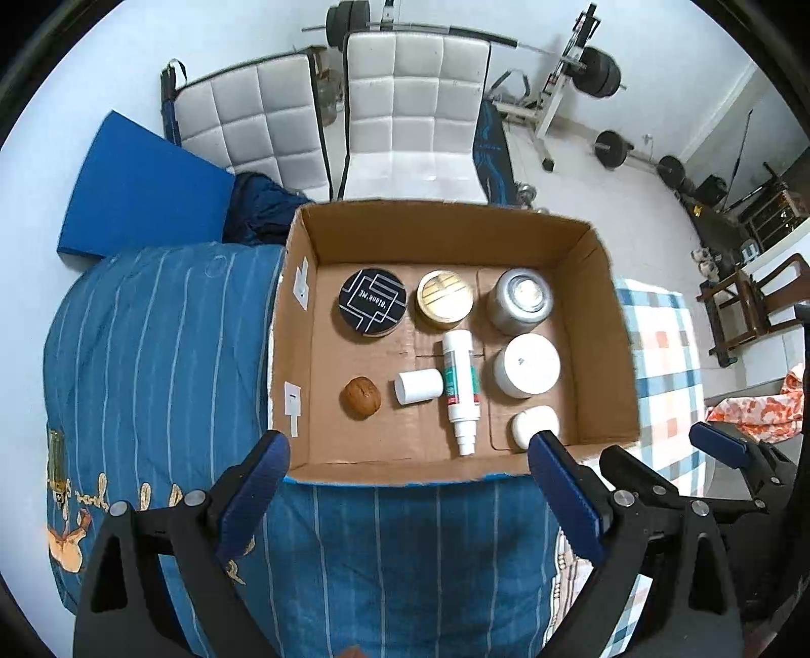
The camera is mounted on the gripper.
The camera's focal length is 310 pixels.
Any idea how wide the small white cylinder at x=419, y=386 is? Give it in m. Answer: About 0.032 metres across.
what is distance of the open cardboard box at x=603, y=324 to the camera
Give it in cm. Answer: Depth: 29.3 centimetres.
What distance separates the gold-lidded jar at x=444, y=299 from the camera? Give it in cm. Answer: It's about 33.8 centimetres away.
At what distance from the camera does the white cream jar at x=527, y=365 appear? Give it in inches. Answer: It's about 12.1 inches away.
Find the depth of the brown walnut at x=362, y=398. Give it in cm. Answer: Approximately 30.0 centimetres.
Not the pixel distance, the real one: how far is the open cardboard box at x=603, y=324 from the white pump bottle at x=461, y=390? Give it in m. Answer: Around 0.175 metres, point to point.
